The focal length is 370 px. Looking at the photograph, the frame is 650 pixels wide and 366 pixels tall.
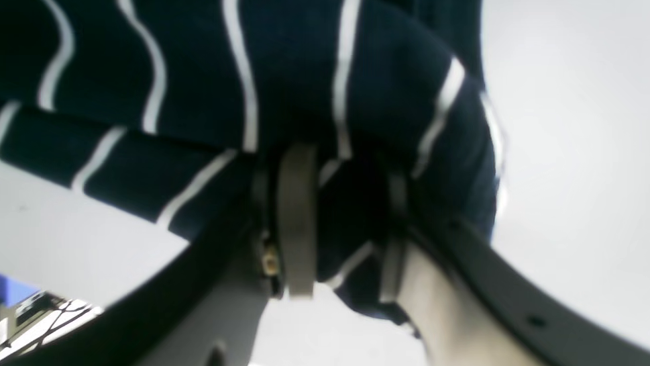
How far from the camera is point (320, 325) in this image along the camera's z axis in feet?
0.437

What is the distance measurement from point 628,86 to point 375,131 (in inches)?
2.60

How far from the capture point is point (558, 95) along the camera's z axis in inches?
3.69

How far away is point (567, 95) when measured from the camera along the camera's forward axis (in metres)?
0.093

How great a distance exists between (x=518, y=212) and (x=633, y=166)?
1.27 inches

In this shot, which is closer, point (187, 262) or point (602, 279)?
point (187, 262)

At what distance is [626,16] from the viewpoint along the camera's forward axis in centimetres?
8.5

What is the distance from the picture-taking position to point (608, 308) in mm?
115

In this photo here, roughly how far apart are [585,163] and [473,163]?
35mm

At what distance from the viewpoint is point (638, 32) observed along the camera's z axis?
8.6cm

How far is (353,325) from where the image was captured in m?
0.131

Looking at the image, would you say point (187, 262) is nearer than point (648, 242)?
Yes

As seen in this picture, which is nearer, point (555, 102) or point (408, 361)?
point (555, 102)

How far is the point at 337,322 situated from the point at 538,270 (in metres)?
0.070

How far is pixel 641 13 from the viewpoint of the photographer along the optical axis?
0.085 metres

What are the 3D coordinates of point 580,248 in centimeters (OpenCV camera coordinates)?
(7.9, 2.0, 10.9)

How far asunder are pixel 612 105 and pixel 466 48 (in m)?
0.043

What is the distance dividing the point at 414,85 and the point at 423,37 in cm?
1.1

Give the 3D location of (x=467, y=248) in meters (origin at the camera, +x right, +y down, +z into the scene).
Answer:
(0.028, 0.013, 0.072)

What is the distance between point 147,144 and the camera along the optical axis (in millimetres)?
117

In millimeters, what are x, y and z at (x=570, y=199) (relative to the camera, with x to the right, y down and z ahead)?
(72, 5, 103)
